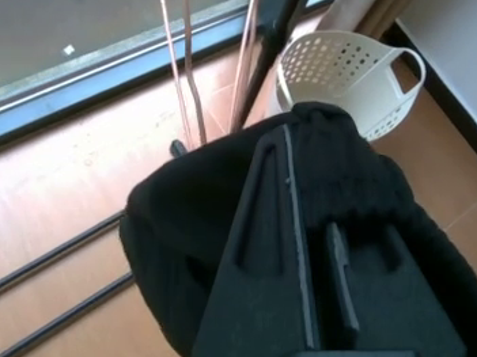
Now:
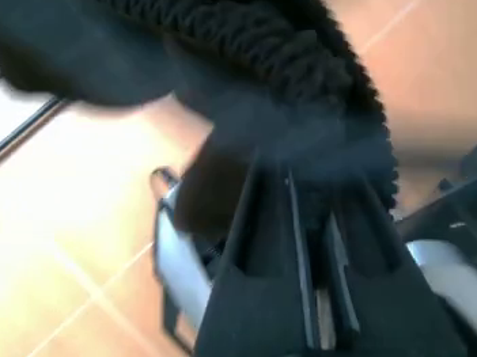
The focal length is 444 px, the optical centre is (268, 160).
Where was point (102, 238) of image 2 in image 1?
out of view
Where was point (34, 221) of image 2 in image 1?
out of view
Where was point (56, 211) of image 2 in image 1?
out of view
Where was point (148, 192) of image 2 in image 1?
out of view
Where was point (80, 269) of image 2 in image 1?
out of view
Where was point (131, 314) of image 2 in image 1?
out of view
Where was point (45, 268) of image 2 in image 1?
out of view
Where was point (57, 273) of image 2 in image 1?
out of view
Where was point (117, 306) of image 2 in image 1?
out of view
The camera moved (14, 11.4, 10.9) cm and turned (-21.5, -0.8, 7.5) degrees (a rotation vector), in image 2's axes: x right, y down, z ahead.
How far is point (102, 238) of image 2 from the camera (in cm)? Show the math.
Match in image 1: out of view, so can't triangulate
Estimated depth ≈ 117.4 cm
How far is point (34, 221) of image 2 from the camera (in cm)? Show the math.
Match in image 1: out of view, so can't triangulate
Estimated depth ≈ 114.3 cm
